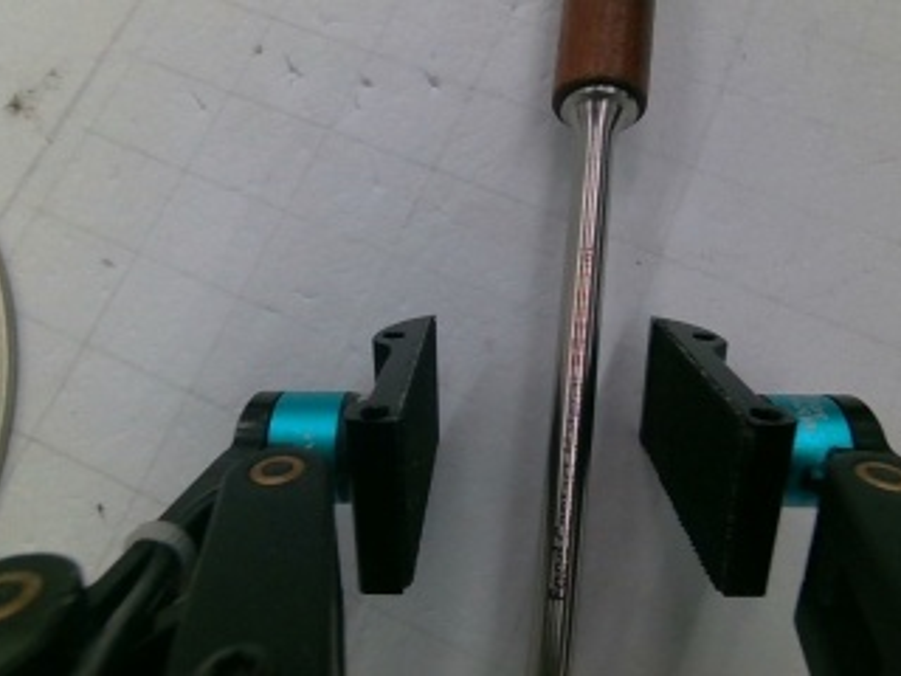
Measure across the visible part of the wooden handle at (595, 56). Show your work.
Actual span ~ 1.6 cm
Opposite edges: (558, 56), (649, 56)
Span in pixels = 649 - 558 = 91 px
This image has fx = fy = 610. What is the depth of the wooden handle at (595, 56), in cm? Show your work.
Distance from the camera = focal length * actual span / span in pixels = 610 * 1.6 / 91 = 10.7 cm
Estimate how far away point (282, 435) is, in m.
0.077
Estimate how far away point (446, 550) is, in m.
0.106
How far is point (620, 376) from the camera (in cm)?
11.3
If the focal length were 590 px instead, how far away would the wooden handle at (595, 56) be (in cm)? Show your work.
Distance from the camera = focal length * actual span / span in pixels = 590 * 1.6 / 91 = 10.4 cm
